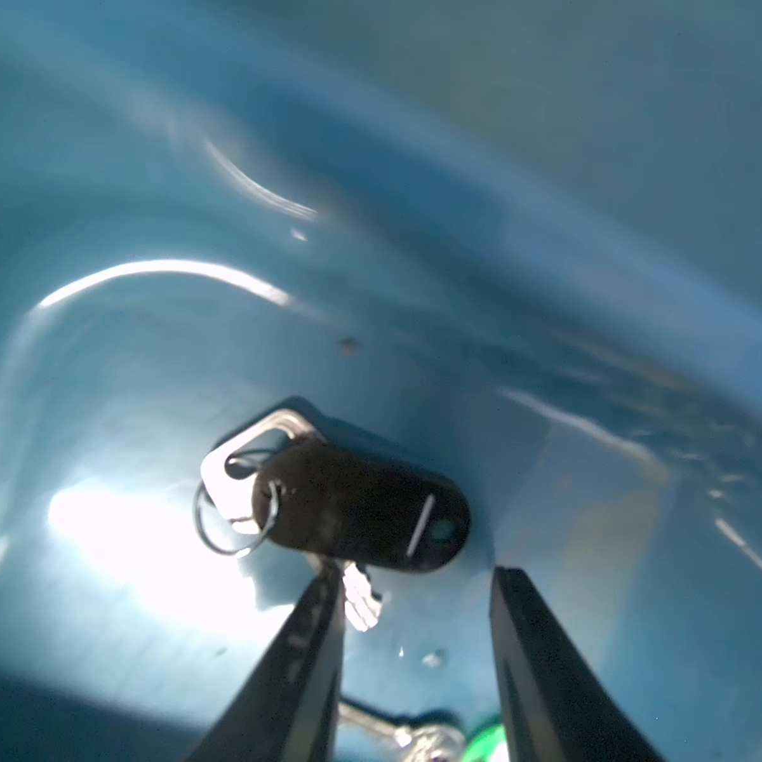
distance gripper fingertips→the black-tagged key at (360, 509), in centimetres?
2.7 centimetres
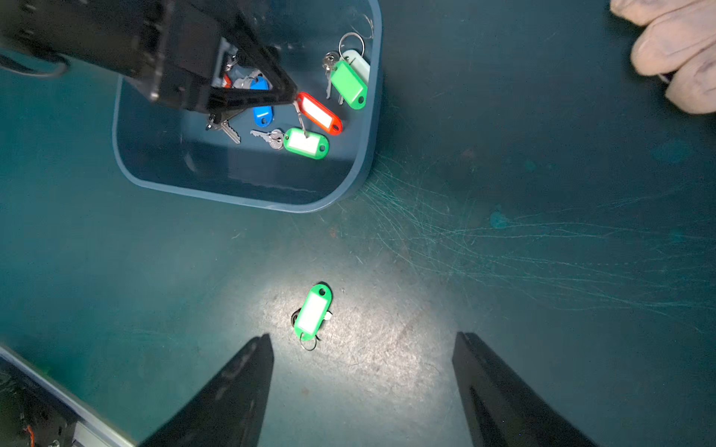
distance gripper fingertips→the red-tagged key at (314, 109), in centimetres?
20.1 centimetres
